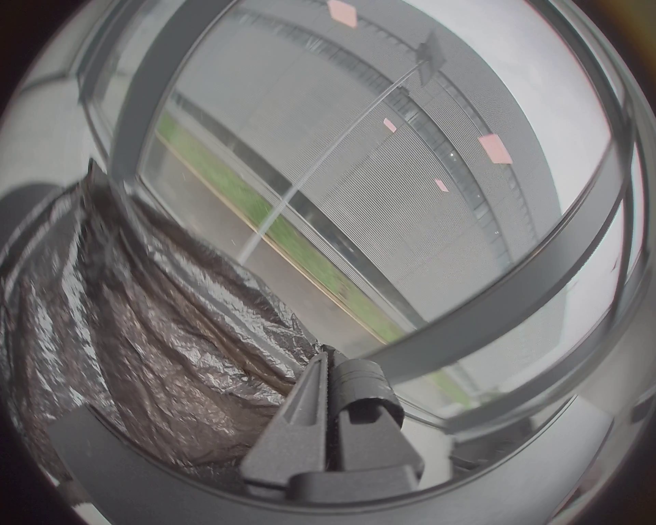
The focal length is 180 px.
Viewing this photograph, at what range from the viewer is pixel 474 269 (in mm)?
500

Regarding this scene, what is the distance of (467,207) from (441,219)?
99 mm

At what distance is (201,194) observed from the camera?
531 mm

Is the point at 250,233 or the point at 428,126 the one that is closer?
the point at 428,126

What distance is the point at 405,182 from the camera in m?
0.43

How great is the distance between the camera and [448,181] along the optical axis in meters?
0.42

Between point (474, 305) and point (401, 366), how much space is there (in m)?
0.35

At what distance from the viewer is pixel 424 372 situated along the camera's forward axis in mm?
509

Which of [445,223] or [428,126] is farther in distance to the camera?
[445,223]

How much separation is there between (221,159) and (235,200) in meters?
0.15

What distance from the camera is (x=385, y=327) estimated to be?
2.187 ft

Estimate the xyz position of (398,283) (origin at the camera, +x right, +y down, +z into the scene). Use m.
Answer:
(0.241, 0.070, 0.576)

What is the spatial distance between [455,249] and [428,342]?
34.9 centimetres

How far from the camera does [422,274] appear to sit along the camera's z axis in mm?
543

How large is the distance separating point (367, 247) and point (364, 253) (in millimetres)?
21

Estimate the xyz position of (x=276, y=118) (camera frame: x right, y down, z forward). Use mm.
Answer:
(-146, -412, 406)

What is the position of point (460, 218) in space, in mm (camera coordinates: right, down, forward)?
(400, -135, 451)

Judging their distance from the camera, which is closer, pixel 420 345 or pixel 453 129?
pixel 453 129

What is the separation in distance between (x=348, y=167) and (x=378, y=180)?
0.289ft

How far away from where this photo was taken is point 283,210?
1.743 feet

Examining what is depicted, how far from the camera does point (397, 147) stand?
0.40 meters
